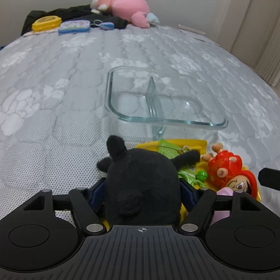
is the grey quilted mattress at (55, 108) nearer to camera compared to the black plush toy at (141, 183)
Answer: No.
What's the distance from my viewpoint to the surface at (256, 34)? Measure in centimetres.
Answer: That's 108.3 centimetres.
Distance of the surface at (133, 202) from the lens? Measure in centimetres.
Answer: Its depth is about 9.9 centimetres.
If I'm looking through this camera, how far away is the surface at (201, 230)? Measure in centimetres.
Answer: Roughly 6.0 centimetres.
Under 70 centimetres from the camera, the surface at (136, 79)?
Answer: Yes.
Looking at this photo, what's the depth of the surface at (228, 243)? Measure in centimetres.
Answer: About 4.6 centimetres from the camera.
